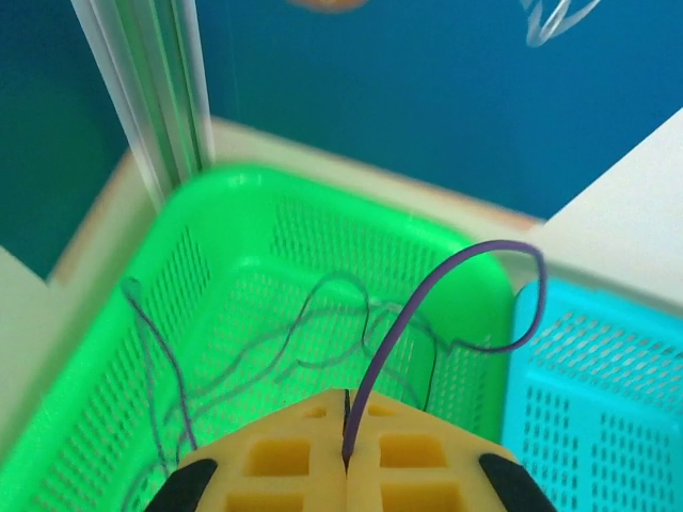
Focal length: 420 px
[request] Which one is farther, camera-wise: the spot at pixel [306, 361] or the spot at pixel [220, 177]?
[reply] The spot at pixel [306, 361]
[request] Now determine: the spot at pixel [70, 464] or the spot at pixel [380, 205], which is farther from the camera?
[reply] The spot at pixel [380, 205]
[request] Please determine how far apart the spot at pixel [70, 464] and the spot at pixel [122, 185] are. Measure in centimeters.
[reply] 16.7 centimeters
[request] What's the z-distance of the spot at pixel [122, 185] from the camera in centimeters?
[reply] 27.1 centimeters
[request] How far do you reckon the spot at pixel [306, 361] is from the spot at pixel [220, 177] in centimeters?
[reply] 16.2 centimeters
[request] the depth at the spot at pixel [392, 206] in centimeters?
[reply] 32.0 centimeters
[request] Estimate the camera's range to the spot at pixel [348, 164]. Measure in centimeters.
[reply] 29.8 centimeters
